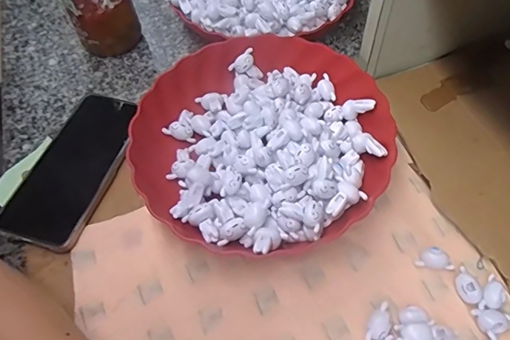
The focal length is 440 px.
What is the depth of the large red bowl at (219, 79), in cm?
43.9
